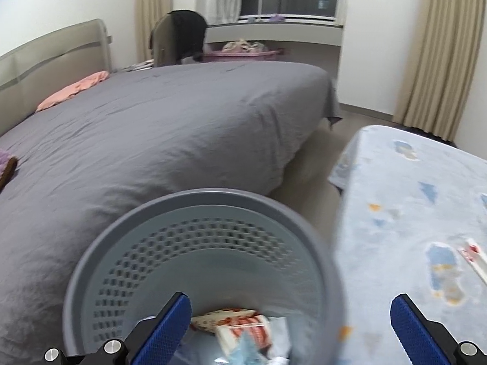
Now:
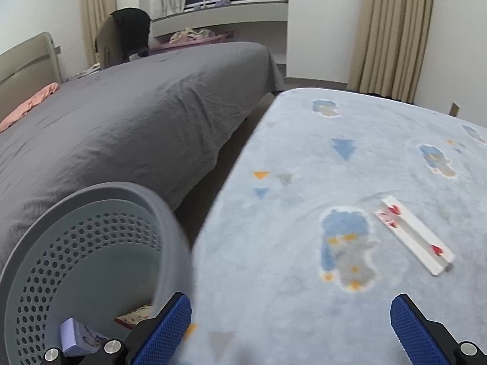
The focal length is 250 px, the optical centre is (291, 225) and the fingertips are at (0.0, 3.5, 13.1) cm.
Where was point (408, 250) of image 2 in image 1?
[481, 279]
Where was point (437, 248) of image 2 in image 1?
out of view
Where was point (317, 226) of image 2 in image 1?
[424, 255]
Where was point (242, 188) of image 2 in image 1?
[364, 217]
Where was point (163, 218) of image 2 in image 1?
[311, 234]
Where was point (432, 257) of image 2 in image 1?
out of view
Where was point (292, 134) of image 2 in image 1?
[388, 173]
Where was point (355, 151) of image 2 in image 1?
[438, 196]
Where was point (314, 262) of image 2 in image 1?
[426, 283]
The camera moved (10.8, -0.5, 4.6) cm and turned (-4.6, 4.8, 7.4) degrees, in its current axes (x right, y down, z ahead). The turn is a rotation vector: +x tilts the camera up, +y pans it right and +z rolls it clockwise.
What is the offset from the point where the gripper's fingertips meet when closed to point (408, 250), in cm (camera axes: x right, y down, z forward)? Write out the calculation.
In image 1: (481, 279)
Lens distortion: too large to triangulate
Depth by eye ~ 20.3 cm
Right of the camera ~ 10.3 cm
Down from the camera ~ 2.2 cm
Offset = (right, down, depth) - fingertips = (10.3, 2.2, 20.3) - (0.0, 3.5, 13.1) = (10.3, -1.3, 7.2) cm
Between the fingers? no
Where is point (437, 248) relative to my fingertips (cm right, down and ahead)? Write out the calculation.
In image 1: out of view, so can't triangulate
Depth by eye ~ 18.7 cm
Right of the camera ~ 12.5 cm
Down from the camera ~ 1.9 cm
Offset = (right, down, depth) - fingertips = (12.5, 1.9, 18.7) - (0.0, 3.5, 13.1) = (12.5, -1.6, 5.6) cm
Between the fingers? no
